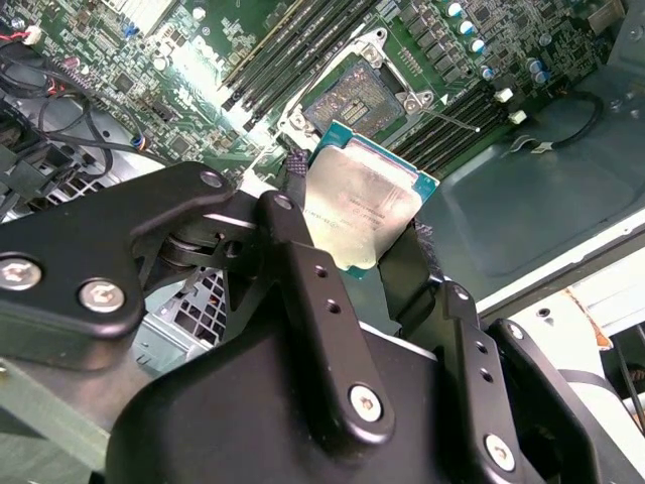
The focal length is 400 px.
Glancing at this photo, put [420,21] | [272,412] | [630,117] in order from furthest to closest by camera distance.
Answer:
[420,21]
[630,117]
[272,412]

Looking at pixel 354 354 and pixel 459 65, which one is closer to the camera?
pixel 354 354

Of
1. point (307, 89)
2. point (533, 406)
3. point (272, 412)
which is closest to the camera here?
point (272, 412)

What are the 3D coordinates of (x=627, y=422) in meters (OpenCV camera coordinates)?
(0.236, 0.141, 0.305)

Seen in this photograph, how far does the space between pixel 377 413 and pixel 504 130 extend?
0.961 ft

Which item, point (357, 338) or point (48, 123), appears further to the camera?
point (48, 123)

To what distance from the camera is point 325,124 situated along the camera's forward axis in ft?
0.998

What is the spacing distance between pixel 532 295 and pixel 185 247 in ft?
0.566

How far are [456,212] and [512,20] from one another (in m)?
0.132

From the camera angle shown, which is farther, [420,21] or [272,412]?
[420,21]

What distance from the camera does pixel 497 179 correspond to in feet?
0.931

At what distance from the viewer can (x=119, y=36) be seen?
279 mm

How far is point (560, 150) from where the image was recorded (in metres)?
0.255

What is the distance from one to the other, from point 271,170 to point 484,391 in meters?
0.274

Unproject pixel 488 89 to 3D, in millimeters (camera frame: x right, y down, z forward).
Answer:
(120, -108, 285)

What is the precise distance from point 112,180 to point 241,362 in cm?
34.3

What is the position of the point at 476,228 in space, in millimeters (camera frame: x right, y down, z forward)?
(102, -8, 261)

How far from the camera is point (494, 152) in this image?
0.308 m

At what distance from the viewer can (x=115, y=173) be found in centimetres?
35.4

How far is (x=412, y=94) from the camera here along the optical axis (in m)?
0.290

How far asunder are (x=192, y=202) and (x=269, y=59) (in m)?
0.219

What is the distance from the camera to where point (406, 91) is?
0.950 ft

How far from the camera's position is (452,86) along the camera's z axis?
11.30 inches
